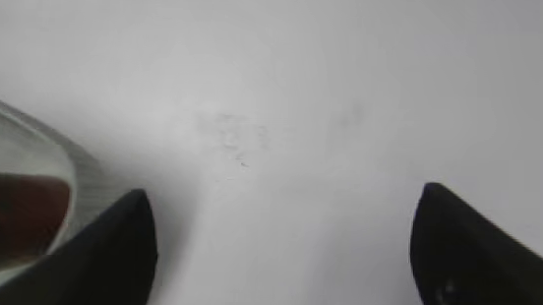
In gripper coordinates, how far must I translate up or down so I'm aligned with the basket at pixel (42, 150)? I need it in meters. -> 0.116 metres down
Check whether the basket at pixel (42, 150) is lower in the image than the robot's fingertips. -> no
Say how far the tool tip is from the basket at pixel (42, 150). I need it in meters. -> 0.361 metres
